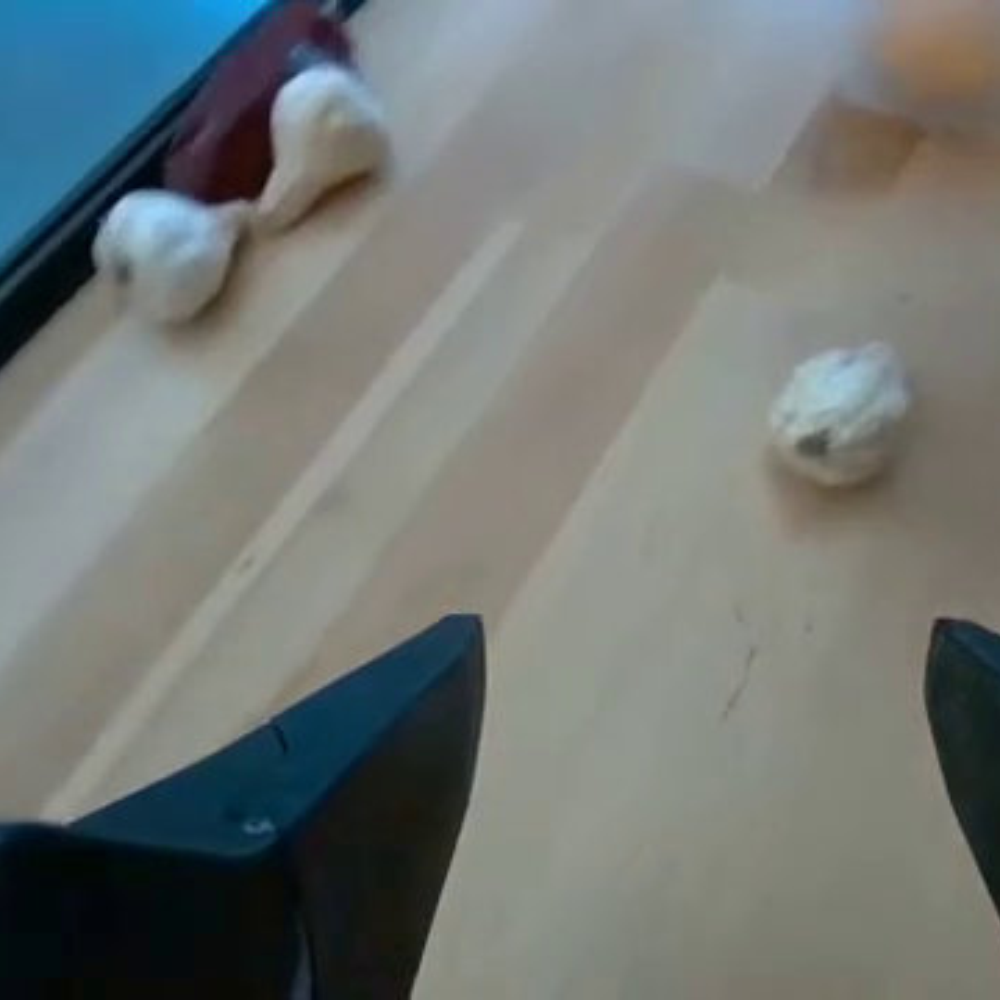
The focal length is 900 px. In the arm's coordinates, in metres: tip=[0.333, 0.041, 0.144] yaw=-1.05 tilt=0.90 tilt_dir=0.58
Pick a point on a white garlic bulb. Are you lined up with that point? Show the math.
White garlic bulb: pixel (845, 398)
Where the gripper would land if it went straight down: (684, 881)
Gap right in the picture ≈ 0.053 m
Gap up in the picture ≈ 0.127 m
Picture right, in the arm's axes = (cos(yaw), sin(yaw)) = (cos(-1.05), sin(-1.05)) = (0.498, -0.867)
Picture up, in the arm's axes = (-sin(yaw), cos(yaw)) = (0.867, 0.498)
Move = gap right * picture right + gap up * picture up = 0.053 * (0.498, -0.867) + 0.127 * (0.867, 0.498) = (0.137, 0.017) m
New position = tip + move = (0.333, 0.041) + (0.137, 0.017) = (0.470, 0.058) m
Distance to move = sqrt(0.137^2 + 0.017^2) = 0.138 m
Lined up (within 0.02 m)? 0.138 >= 0.02, so no
